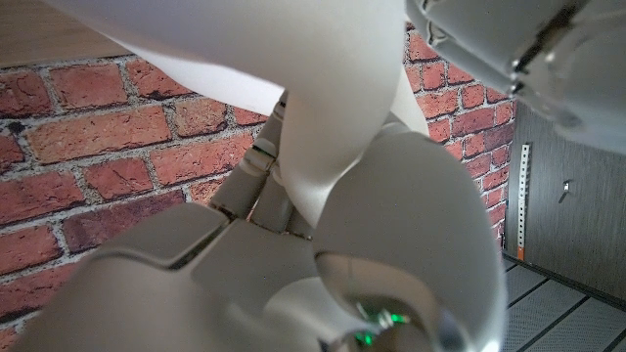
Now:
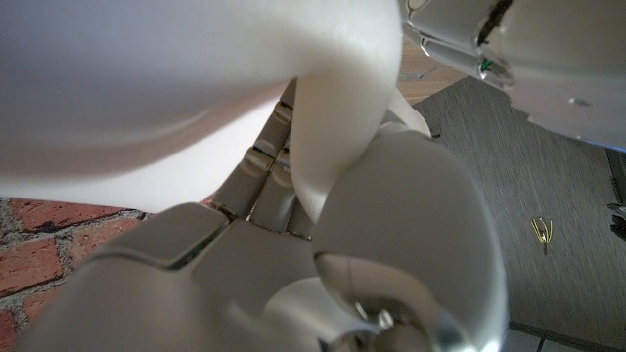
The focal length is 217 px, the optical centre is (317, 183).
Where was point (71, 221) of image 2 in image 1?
[173, 93]
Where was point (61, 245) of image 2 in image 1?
[168, 114]
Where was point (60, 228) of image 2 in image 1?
[165, 98]
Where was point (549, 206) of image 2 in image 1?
out of view
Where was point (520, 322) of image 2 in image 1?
[568, 277]
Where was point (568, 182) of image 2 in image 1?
out of view
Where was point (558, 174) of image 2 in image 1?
out of view
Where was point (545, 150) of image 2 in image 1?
out of view
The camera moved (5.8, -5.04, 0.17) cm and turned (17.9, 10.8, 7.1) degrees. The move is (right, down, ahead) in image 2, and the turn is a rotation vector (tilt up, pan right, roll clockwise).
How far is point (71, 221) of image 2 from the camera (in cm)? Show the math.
In image 1: (173, 93)
Lens distortion: small, but non-square pixels can throw off triangulation
Depth by eye ≈ 34.0 cm
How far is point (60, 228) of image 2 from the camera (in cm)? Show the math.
In image 1: (165, 98)
Lens distortion: small, but non-square pixels can throw off triangulation
Depth by eye ≈ 33.3 cm
